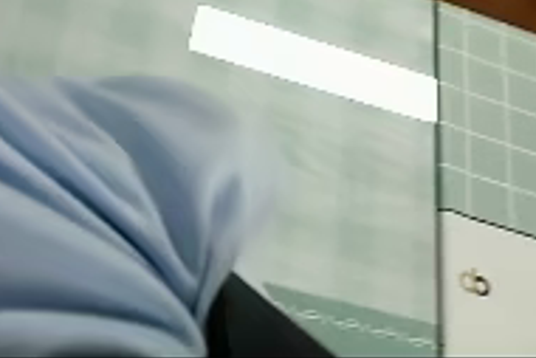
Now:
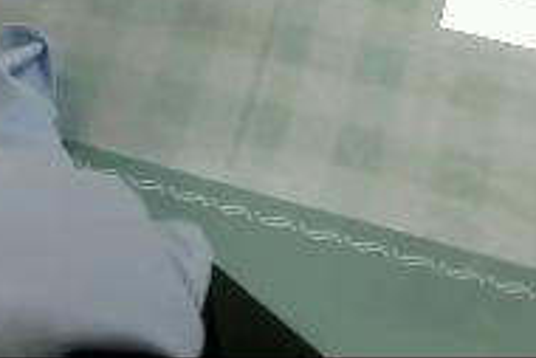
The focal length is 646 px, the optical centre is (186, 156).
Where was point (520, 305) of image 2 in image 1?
hidden
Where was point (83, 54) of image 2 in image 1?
out of view
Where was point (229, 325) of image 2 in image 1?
on the gripper
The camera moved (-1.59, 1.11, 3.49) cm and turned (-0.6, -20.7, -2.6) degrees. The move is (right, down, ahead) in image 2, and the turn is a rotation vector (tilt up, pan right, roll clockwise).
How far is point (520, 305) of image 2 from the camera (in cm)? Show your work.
Same point in image 1: hidden, so can't triangulate
Estimated depth ~ 44.7 cm
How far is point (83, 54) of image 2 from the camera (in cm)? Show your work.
Same point in image 1: out of view, so can't triangulate
Estimated depth ~ 54.5 cm
